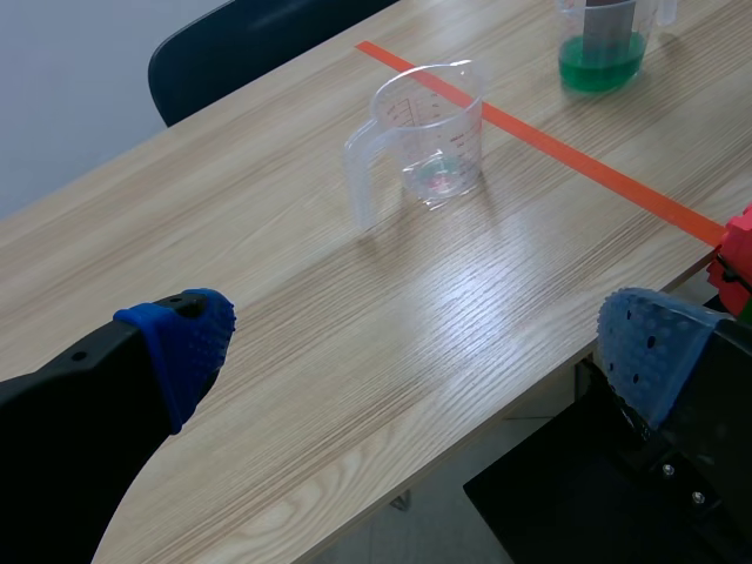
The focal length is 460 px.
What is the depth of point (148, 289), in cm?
44.4
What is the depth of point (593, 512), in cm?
43.7
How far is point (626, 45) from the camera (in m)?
0.412
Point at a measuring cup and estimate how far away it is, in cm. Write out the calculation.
Location: (432, 136)
Opposite edges: (344, 157), (481, 130)
Size in pixels = sqrt((481 - 344)^2 + (157 - 130)^2) = 140 px
Physical size: about 11.3 cm
Distance from the camera = focal length * physical size / size in pixels = 460 * 11.3 / 140 = 37.1 cm
